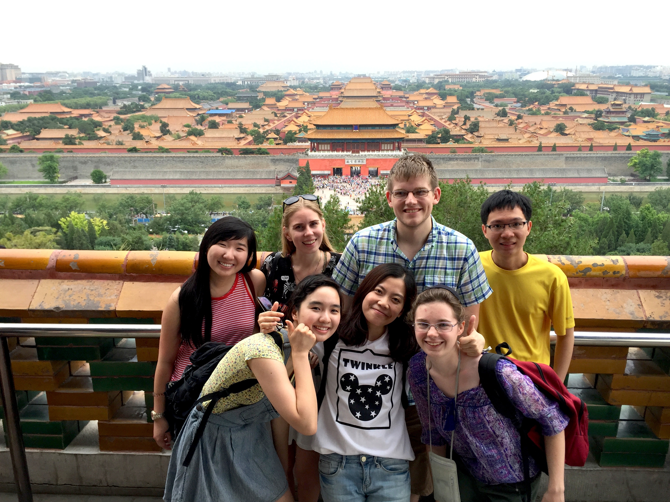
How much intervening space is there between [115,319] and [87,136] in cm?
3145

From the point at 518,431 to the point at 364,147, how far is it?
74.9ft

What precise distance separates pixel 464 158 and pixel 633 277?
2229 cm

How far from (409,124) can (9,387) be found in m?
29.3

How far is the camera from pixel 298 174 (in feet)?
72.7

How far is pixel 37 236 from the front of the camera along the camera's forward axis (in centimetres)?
1502

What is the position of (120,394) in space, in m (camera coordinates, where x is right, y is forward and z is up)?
(-0.61, 1.63, -0.41)

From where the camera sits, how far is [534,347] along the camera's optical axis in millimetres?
1375

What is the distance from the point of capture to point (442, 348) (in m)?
1.12

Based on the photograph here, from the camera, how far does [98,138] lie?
96.5 ft

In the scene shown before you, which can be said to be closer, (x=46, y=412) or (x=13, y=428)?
(x=13, y=428)

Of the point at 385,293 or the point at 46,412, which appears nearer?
the point at 385,293

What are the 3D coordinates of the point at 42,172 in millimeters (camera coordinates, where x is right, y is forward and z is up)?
(-12920, 25109, 3449)

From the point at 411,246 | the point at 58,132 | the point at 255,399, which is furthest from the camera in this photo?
the point at 58,132

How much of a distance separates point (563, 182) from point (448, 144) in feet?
20.5

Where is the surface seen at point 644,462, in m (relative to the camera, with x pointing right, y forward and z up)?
(0.81, 1.49, -0.56)

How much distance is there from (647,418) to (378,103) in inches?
1165

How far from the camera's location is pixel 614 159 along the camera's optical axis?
24203 mm

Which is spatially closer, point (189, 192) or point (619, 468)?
point (619, 468)

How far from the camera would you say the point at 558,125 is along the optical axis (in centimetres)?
3036

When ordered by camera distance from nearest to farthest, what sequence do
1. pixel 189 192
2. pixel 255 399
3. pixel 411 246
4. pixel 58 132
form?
pixel 255 399 < pixel 411 246 < pixel 189 192 < pixel 58 132

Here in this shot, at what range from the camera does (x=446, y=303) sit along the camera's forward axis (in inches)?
44.0

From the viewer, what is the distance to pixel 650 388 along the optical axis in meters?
1.48
